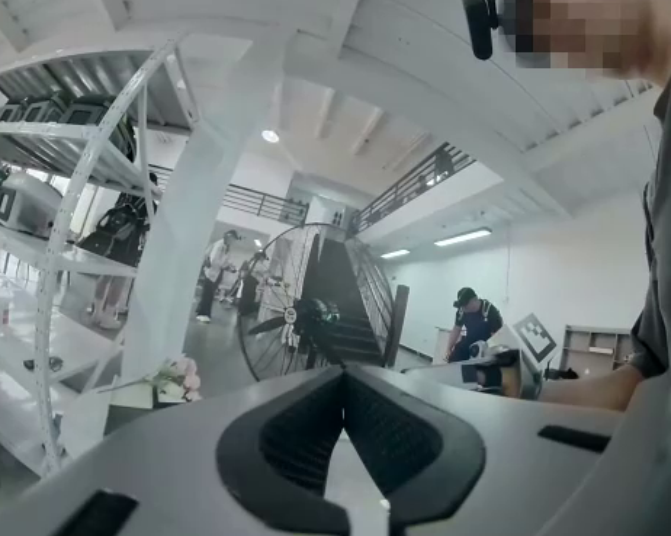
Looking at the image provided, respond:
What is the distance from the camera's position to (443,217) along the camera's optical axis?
3128 millimetres

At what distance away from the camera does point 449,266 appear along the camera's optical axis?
3.799 metres

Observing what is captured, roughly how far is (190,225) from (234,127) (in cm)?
56.1

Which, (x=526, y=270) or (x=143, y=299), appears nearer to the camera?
(x=143, y=299)

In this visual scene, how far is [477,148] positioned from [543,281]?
1938mm

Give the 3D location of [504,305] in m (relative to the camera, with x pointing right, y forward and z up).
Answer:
(2.360, 2.596, -0.560)

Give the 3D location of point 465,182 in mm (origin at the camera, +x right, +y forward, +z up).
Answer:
(1659, 2414, 1081)

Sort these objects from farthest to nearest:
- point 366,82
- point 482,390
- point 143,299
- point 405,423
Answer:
point 366,82 > point 143,299 > point 482,390 > point 405,423

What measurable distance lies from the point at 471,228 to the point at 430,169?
129.4 cm

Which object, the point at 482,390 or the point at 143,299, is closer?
the point at 482,390

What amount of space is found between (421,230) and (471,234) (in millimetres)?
1024

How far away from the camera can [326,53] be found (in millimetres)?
1087

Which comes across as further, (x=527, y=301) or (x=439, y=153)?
(x=439, y=153)

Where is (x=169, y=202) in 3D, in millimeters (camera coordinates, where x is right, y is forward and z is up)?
(-771, 848, 292)

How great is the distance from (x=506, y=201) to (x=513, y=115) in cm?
140.9

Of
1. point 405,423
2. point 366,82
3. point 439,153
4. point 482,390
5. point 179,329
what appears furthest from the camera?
point 439,153

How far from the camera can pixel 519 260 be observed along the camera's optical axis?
2.510m

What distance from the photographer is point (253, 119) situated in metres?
1.072

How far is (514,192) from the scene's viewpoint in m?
2.107

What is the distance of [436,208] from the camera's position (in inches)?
115.73

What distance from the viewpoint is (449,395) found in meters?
0.076

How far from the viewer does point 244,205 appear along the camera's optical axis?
593.6cm

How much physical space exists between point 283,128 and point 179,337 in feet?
19.701
